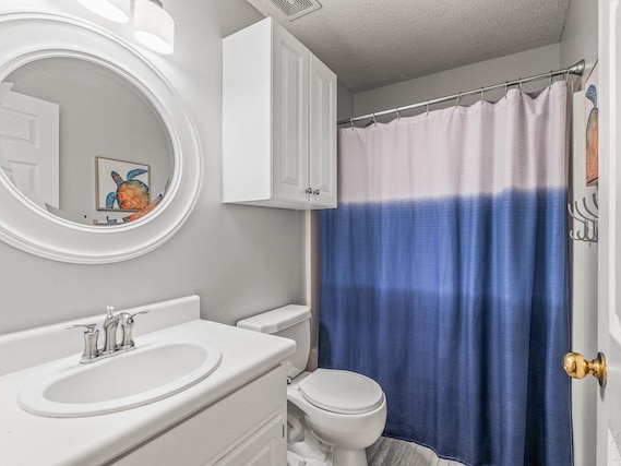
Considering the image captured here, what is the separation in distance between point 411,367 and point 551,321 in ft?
2.47

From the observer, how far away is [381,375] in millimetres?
1889

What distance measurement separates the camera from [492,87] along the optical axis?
160cm

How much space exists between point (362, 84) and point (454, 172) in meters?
1.28

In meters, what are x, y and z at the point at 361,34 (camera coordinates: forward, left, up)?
(1.88, -0.31, 1.19)

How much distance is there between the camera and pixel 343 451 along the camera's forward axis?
1454mm

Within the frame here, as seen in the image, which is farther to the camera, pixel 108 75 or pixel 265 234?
pixel 265 234

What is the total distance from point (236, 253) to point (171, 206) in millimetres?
414

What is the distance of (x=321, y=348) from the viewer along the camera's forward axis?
6.92 feet

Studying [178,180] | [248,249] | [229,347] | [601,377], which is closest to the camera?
[601,377]

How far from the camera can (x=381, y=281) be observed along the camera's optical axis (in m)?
1.89

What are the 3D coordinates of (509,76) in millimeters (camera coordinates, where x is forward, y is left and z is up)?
(2085, -1349, 1057)

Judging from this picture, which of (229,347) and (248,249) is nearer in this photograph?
(229,347)

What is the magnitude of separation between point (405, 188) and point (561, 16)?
4.08 ft

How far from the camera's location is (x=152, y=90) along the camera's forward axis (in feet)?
4.02

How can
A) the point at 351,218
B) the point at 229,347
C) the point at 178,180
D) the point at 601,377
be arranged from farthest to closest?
the point at 351,218 > the point at 178,180 > the point at 229,347 > the point at 601,377

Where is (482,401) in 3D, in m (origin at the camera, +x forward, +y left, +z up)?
(1.61, -0.90, -0.87)

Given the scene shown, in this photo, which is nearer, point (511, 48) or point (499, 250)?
point (499, 250)

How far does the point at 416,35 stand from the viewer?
188 centimetres

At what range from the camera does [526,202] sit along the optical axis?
4.81 feet

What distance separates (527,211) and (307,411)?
139 cm

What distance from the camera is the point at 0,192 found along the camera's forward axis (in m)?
0.88

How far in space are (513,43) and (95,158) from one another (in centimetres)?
237
